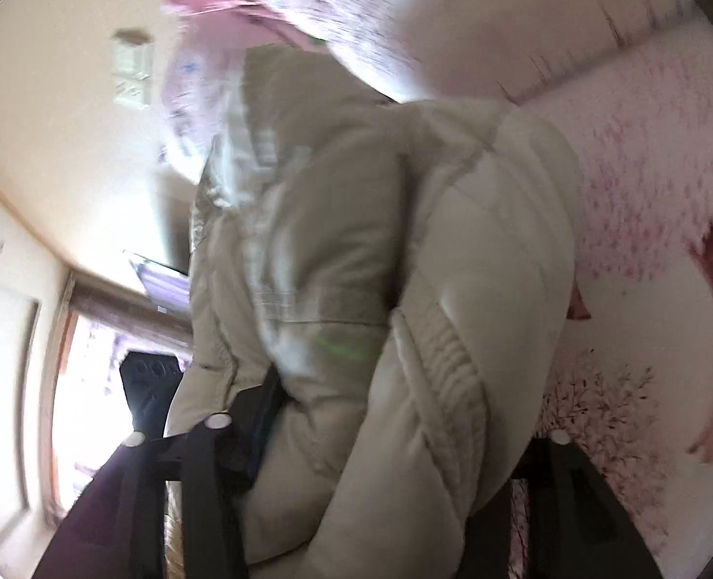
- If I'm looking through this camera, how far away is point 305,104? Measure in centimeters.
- Approximately 8.4 cm.
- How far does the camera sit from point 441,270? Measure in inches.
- Approximately 3.0 in.
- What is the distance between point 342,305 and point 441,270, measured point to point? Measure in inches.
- Approximately 1.2 in.
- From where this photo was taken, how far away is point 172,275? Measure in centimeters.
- Approximately 85.9 cm.
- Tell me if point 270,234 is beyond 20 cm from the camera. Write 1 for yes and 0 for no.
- 0
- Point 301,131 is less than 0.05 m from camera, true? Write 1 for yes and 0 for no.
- 0
